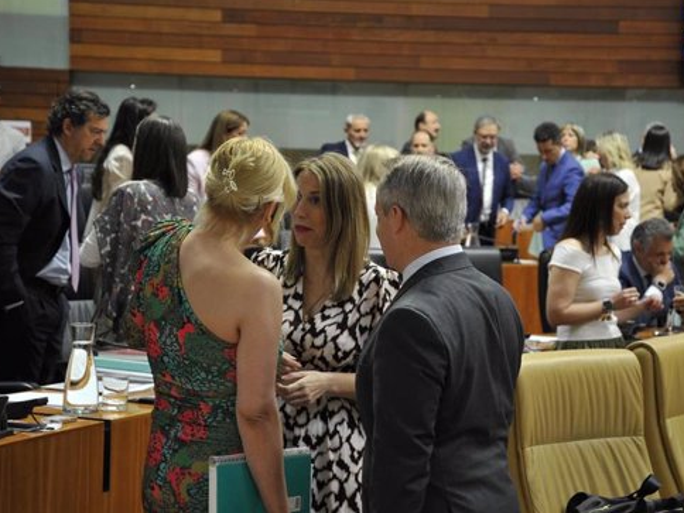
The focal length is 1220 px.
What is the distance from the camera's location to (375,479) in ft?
7.15

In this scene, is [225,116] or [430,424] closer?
[430,424]

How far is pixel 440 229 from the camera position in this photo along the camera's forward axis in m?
2.31

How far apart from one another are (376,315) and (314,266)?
0.21 metres

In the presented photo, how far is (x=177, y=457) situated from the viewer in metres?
2.56

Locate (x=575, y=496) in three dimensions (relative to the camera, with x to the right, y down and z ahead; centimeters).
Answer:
(59, 61, 305)

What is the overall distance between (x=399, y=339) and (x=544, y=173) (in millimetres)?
6311

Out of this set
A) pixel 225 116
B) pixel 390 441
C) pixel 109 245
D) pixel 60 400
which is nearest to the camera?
pixel 390 441

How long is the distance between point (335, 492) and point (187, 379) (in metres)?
0.53

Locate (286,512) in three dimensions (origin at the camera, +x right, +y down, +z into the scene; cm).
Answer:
(-12, 54, 256)

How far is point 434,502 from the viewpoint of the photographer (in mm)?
2218

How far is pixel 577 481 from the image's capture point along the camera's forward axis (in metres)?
3.20

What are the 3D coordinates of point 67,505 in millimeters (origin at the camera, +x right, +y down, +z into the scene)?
(-691, 626, 3090)

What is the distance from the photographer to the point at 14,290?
4.20 meters

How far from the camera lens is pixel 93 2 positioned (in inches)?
440

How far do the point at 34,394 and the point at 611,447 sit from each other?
1.60 metres

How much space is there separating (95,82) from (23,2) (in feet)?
3.32

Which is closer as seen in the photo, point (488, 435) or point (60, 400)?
point (488, 435)

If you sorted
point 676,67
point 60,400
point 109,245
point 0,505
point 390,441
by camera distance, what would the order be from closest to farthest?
1. point 390,441
2. point 0,505
3. point 60,400
4. point 109,245
5. point 676,67

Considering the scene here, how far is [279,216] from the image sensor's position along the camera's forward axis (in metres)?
2.70

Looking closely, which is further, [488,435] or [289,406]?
[289,406]

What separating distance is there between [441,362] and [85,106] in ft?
7.97

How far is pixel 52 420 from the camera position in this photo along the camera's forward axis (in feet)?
10.3
